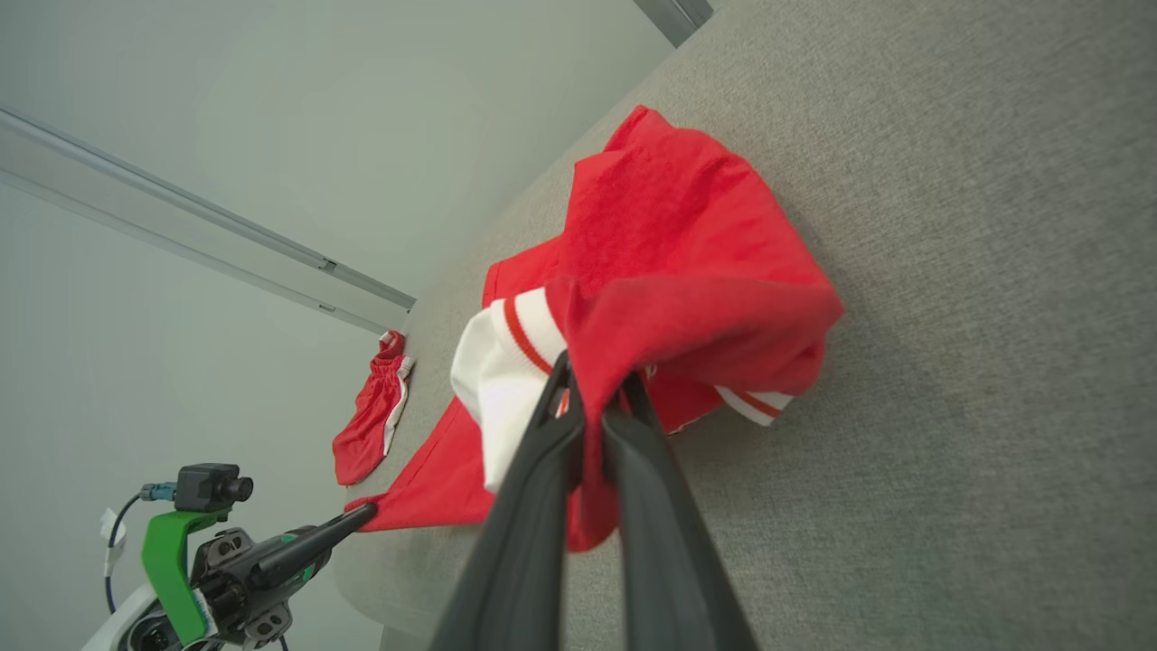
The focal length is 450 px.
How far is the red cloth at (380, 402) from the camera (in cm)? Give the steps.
Real size ≈ 18.4 cm
Endpoints: (342, 485), (403, 353)
Size in the image = √((403 − 342)² + (485 − 353)²) = 145 px
Depth = focal length × real size / size in the image = 450 × 18.4 / 145 = 57.1 cm
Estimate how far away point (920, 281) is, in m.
0.169
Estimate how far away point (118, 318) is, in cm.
77.7
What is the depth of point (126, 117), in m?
0.731
